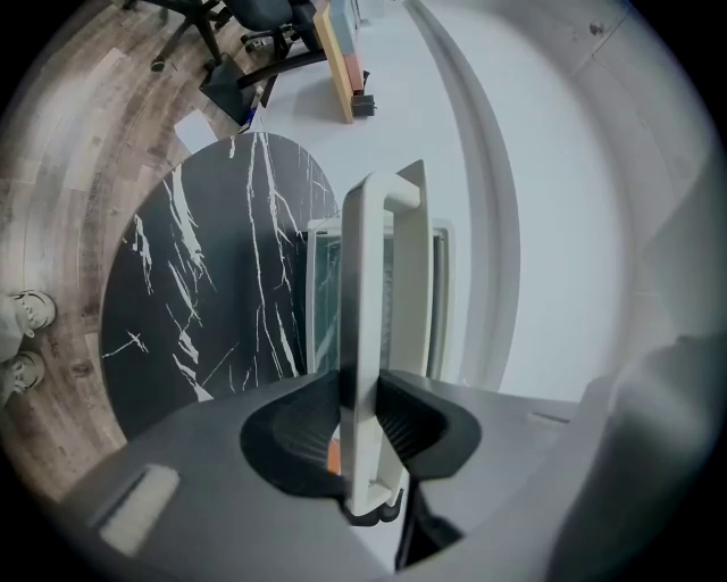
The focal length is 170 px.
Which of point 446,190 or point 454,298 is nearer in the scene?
point 454,298

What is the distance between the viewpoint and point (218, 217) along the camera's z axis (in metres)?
0.128

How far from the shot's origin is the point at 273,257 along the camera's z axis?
223 mm

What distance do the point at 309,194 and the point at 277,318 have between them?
0.259m

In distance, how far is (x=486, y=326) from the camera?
30.10 inches

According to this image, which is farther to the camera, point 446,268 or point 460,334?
point 460,334

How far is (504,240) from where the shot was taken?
2.191 ft

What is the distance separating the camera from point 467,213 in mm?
727

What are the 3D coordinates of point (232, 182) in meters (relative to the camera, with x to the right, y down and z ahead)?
(-0.132, -0.109, 0.136)

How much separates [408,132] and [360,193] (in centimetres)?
102.9

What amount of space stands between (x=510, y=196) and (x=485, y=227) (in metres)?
0.197

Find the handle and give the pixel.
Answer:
[370, 272]

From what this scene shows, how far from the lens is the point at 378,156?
0.742m

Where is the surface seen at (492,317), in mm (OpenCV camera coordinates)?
(688, 154, 757)

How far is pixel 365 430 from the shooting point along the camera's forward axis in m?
0.099

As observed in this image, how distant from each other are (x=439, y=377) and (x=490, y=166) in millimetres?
1076

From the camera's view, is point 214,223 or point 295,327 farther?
point 295,327

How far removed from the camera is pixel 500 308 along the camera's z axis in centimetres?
71.0
